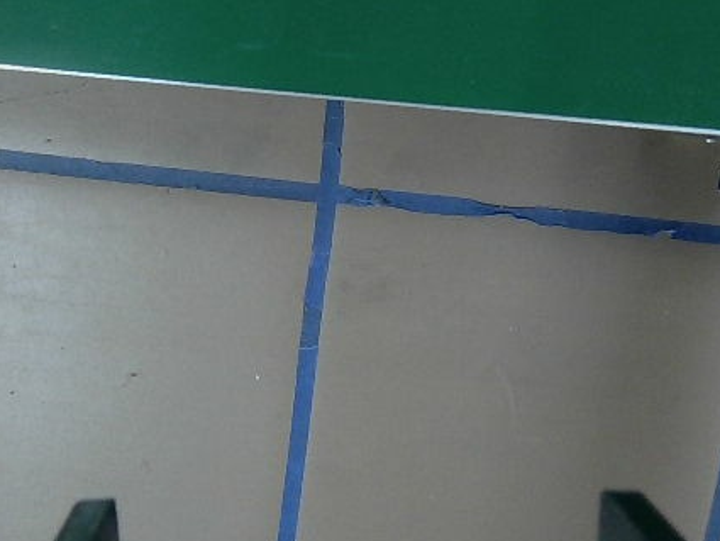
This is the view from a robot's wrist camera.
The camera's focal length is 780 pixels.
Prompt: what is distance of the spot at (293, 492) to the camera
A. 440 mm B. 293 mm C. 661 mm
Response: A. 440 mm

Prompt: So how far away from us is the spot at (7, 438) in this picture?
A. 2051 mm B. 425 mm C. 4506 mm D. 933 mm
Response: B. 425 mm

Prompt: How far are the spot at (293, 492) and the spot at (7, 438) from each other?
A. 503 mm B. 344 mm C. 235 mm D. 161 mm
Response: D. 161 mm

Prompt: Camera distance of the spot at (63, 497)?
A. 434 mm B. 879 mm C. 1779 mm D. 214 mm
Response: A. 434 mm

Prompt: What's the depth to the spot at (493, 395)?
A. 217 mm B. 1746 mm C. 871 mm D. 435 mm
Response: D. 435 mm

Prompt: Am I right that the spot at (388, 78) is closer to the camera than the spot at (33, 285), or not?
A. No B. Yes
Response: B. Yes

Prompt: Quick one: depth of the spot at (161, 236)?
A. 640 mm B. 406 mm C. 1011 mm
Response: B. 406 mm

